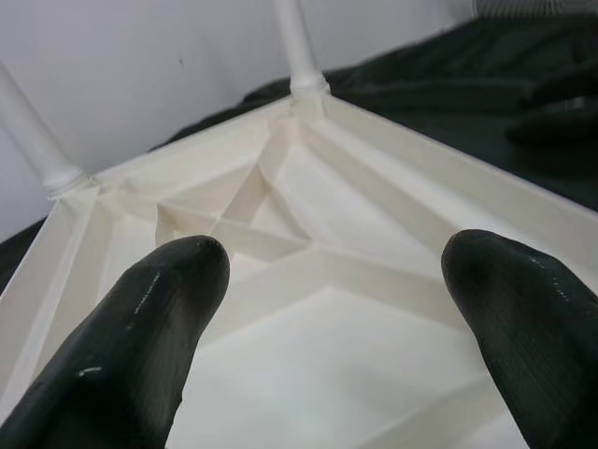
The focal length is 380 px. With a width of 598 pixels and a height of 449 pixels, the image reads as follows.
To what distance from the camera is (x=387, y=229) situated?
25.0 centimetres

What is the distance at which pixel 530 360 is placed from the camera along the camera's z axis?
0.069 m

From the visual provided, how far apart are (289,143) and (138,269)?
0.358m

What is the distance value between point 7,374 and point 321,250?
18.8 centimetres

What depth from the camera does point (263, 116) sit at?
1.364 feet

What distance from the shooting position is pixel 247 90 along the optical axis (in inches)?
27.60

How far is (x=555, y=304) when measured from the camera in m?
0.066

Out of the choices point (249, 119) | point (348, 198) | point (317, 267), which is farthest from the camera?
point (249, 119)

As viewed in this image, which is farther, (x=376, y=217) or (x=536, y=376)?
(x=376, y=217)

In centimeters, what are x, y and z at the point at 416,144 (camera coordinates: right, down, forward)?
(8.6, -5.9, 28.7)

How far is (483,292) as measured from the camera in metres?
0.085

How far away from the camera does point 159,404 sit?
6.3cm

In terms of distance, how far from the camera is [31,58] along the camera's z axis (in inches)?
18.02

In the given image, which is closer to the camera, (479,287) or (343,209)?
(479,287)

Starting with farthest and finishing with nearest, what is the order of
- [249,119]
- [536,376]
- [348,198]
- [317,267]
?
[249,119] → [348,198] → [317,267] → [536,376]

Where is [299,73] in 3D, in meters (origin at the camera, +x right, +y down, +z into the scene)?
(-0.004, -0.170, 0.432)

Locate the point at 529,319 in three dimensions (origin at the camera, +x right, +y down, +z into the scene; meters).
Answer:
(0.042, 0.018, 0.071)

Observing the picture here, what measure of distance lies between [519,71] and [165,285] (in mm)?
488

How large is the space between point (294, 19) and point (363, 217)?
0.275 metres

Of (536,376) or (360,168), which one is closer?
(536,376)

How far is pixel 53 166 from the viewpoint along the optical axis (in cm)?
37.0

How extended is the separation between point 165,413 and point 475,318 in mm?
69

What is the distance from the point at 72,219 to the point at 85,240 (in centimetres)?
5.3
